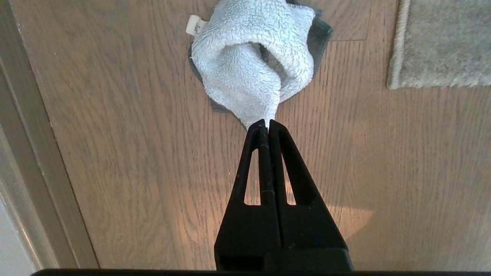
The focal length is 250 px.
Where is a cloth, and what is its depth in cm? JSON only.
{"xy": [249, 57], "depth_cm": 20.2}
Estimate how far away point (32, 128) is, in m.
0.270
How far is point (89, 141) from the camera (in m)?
0.301
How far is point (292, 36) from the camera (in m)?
0.196
